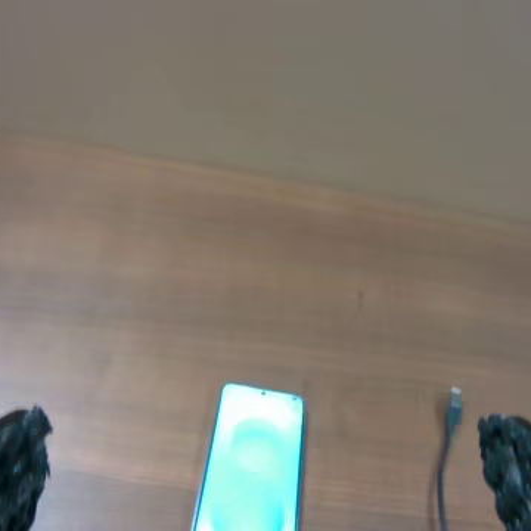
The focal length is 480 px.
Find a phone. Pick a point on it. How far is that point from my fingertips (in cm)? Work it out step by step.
Where the fingertips would meet: at (269, 436), depth ≈ 9.5 cm
Phone: at (248, 500), depth ≈ 33.2 cm
Forward = object depth - fingertip depth = 33.2 - 9.5 = 23.7 cm
Right of the fingertips ≈ -1.7 cm
Down from the fingertips ≈ 12.9 cm
Distance = √(forward² + right² + down²) = √(23.7² + (-1.7)² + 12.9²) = 27.0 cm
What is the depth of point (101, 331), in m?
0.412
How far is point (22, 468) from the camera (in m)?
0.088
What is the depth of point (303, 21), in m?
0.470
